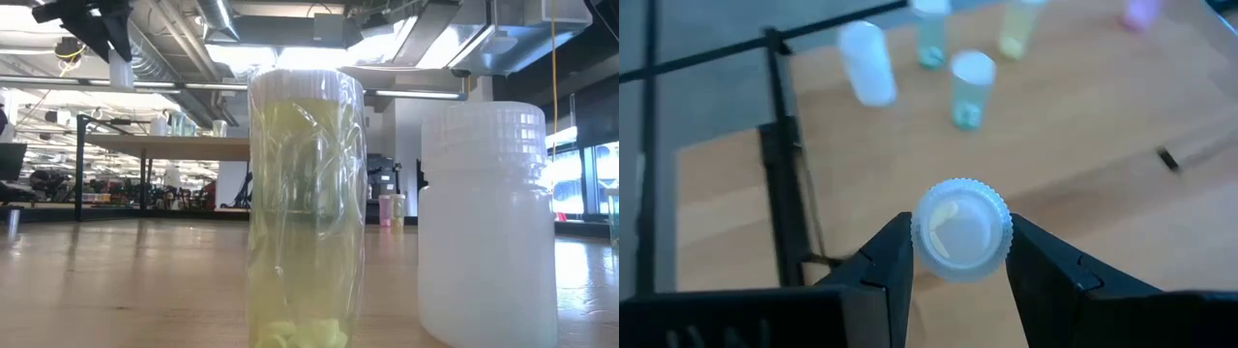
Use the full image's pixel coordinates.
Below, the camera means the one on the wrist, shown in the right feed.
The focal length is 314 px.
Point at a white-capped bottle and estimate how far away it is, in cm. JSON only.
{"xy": [961, 230], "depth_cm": 9.4}
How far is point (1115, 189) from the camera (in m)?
0.39
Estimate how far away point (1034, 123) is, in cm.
25.5
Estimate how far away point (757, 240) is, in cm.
36.7
